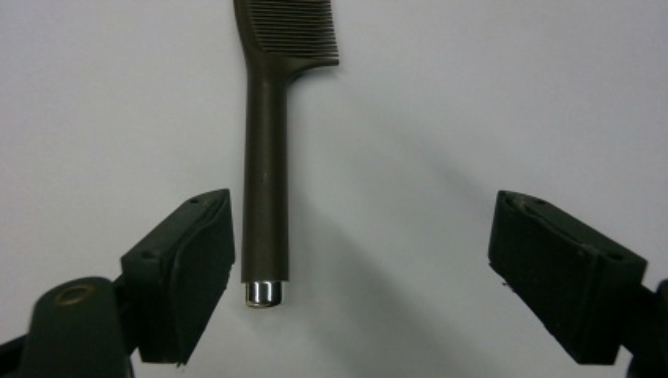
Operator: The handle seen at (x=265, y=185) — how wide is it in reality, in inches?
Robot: Width-wise, the handle seen at (x=265, y=185) comes in at 0.7 in.
